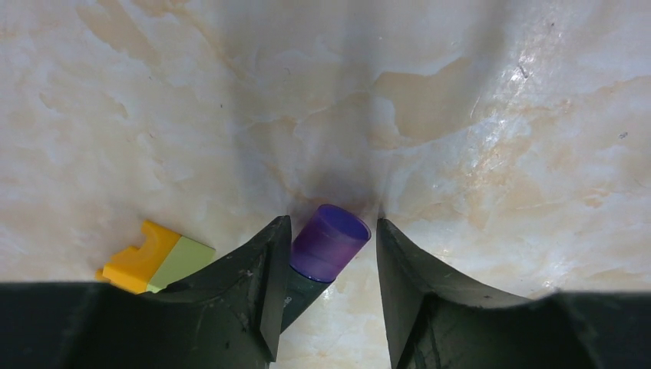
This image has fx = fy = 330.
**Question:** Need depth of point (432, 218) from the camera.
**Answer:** 0.145 m.

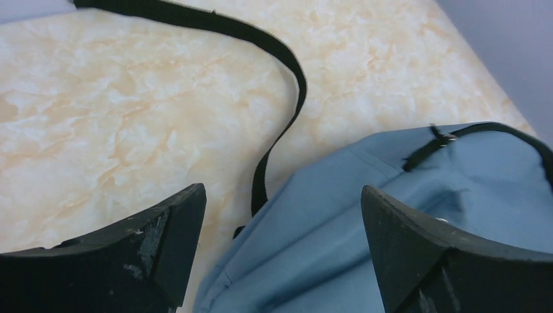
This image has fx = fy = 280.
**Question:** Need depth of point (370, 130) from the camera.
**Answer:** 0.357 m.

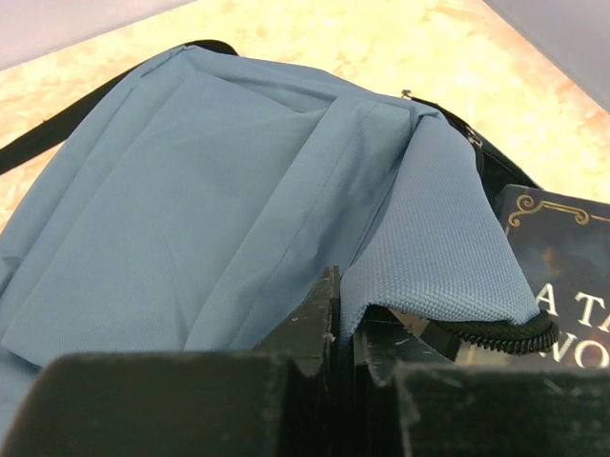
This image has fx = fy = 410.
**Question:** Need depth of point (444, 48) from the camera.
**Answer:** 0.478 m.

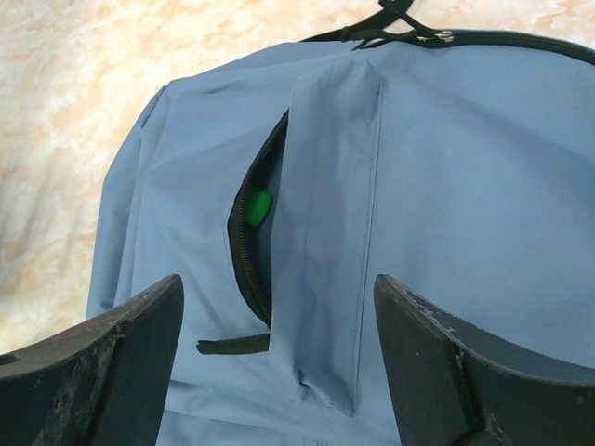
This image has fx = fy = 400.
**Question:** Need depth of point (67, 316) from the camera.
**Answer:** 0.412 m.

